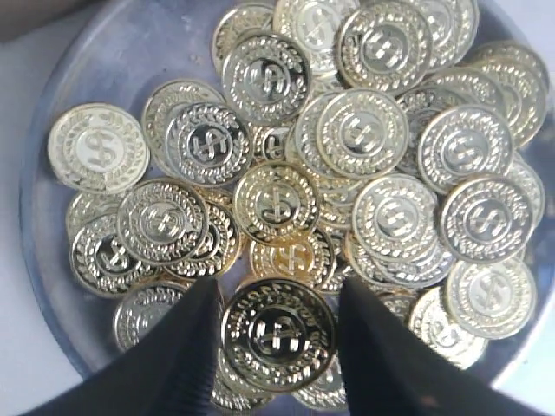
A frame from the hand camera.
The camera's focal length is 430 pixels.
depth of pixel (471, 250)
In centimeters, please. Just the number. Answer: 16.2
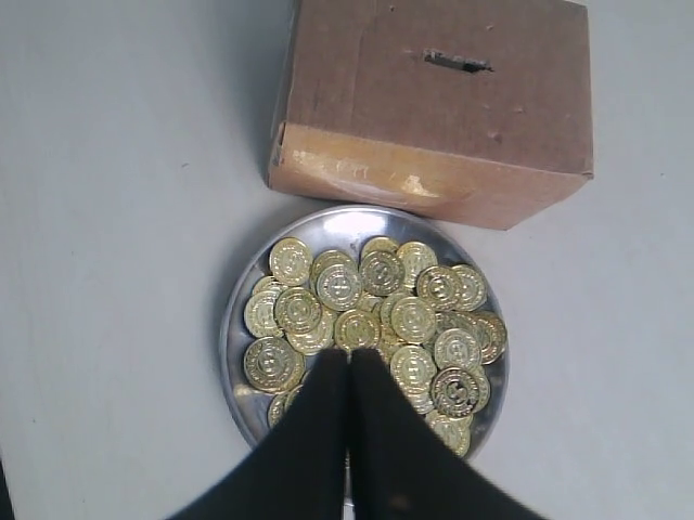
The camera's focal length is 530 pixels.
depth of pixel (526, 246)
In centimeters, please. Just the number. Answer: 42.6
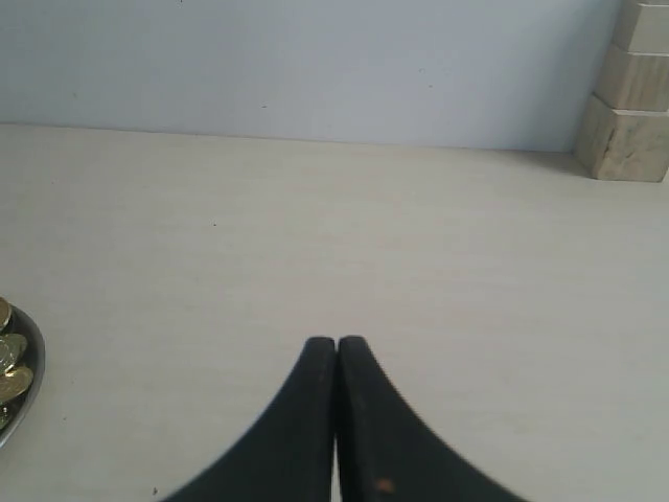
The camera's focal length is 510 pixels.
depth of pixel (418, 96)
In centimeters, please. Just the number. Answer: 60.4
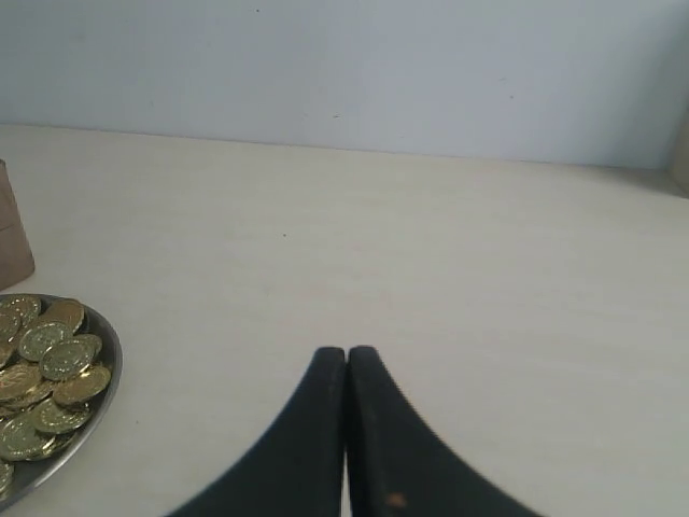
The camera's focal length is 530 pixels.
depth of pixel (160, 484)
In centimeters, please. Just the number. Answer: 28.5
